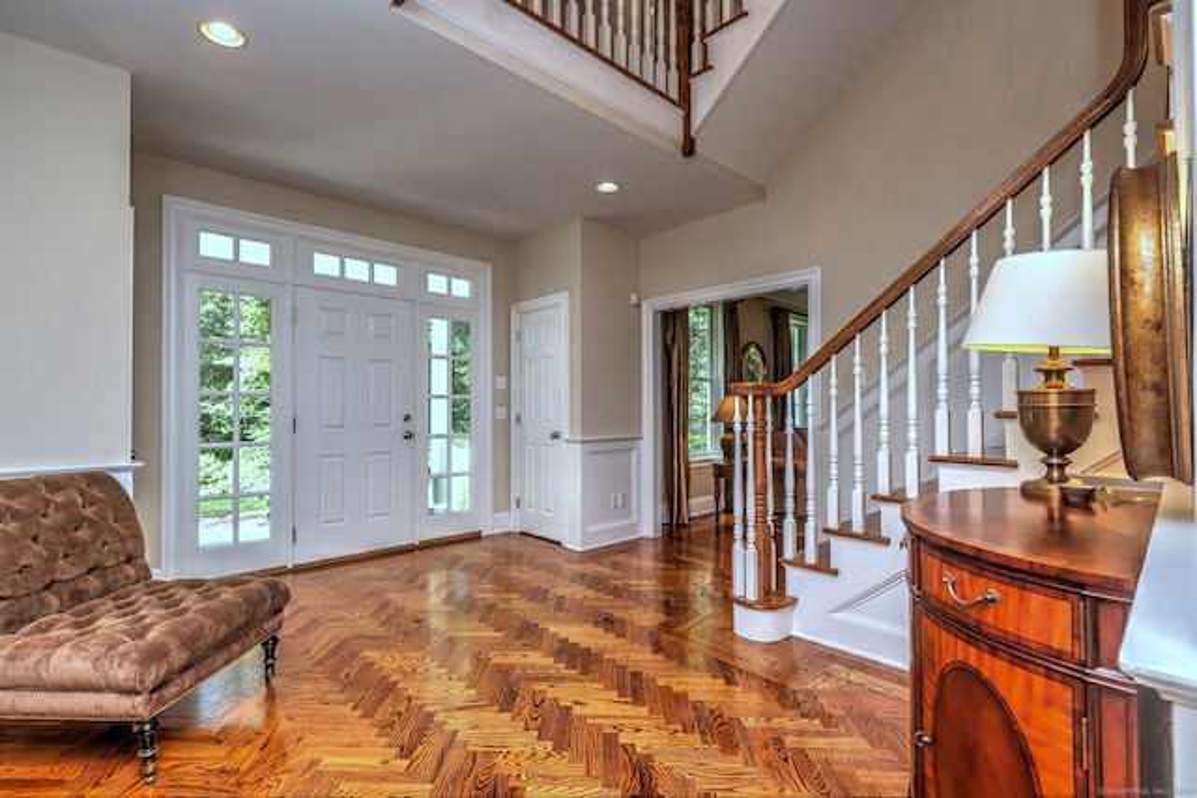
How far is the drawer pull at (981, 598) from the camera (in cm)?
95.0
